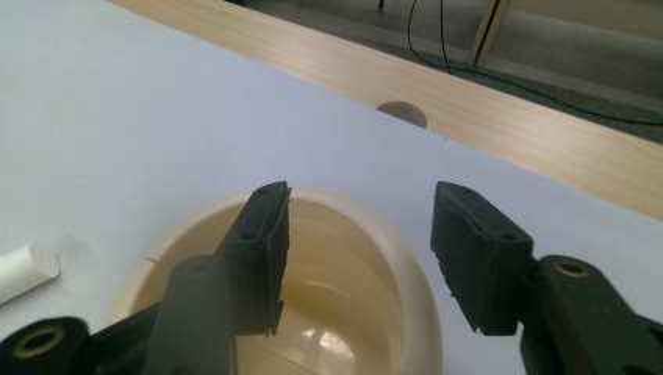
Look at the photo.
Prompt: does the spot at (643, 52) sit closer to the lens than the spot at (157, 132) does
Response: No.

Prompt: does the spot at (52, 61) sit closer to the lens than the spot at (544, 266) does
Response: No.

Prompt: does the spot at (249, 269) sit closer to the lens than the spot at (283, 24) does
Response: Yes.

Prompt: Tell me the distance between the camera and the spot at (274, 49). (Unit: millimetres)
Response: Roughly 376 millimeters.

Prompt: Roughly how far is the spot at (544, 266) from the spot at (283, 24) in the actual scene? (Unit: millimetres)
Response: Roughly 410 millimeters.

